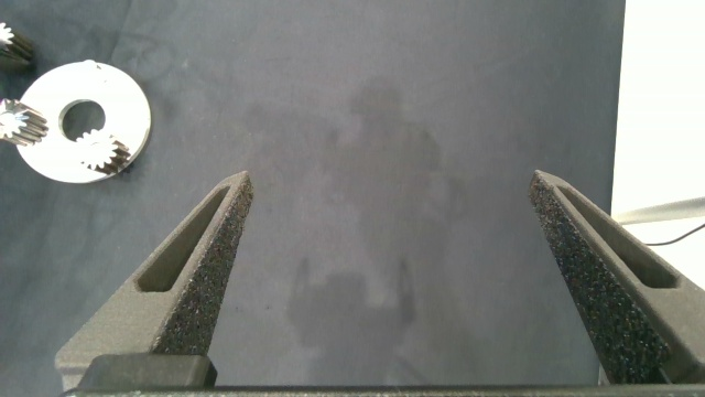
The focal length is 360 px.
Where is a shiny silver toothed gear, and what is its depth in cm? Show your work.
Position in the image: (23, 122)
Edge pixels: (23, 104), (23, 145)
Size in pixels = 145 - 104 = 41 px
Real size: about 4.2 cm
Distance from the camera = focal length * real size / size in pixels = 360 * 4.2 / 41 = 36.9 cm
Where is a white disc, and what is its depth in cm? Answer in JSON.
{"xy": [86, 81], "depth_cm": 39.5}
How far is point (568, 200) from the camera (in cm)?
11.1
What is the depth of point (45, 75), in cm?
39.2
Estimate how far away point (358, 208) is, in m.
0.400
